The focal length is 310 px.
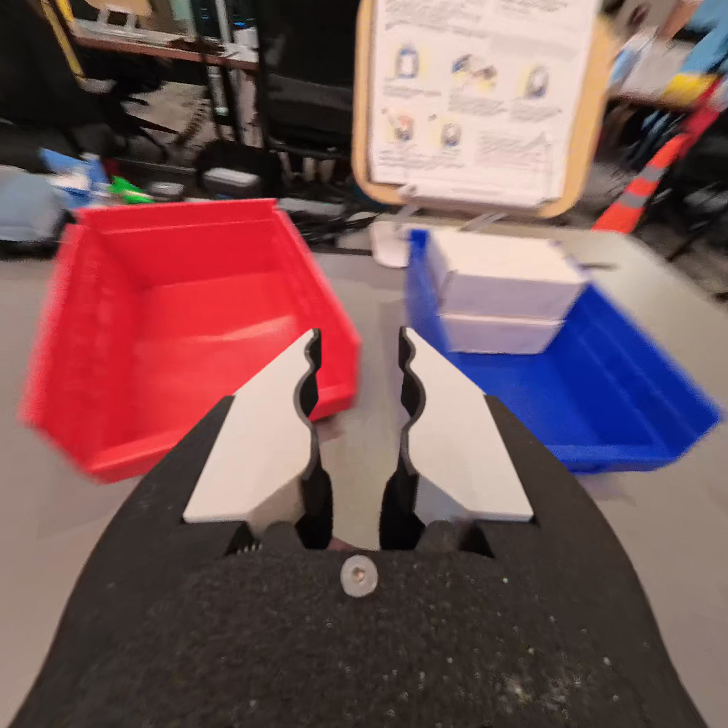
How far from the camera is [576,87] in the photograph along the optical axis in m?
0.409

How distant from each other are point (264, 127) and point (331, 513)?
6.082 ft

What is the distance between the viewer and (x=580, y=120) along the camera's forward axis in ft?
1.387

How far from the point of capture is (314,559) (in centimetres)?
5.2

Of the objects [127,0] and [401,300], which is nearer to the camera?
[401,300]

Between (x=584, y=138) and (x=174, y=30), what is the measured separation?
4217mm

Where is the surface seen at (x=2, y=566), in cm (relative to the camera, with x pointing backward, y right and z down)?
(-21.2, -25.1, 14.1)

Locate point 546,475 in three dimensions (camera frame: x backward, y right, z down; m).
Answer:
(-0.071, 0.042, 0.026)

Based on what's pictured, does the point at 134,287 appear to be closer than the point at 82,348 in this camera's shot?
No

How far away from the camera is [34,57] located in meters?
1.213

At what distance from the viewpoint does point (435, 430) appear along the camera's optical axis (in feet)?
0.270

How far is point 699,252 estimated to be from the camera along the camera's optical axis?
229.2 centimetres

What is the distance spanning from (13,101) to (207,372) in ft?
6.353

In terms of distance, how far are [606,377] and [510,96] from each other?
0.379m

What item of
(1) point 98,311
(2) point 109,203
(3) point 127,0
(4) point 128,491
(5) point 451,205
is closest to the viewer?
(4) point 128,491

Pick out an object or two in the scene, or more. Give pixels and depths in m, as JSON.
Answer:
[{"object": "red bin", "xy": [165, 315], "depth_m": 0.385}, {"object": "orange traffic cone", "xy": [638, 185], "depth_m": 1.509}]

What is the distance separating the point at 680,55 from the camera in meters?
1.857

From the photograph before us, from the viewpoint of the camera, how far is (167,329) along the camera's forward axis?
369mm
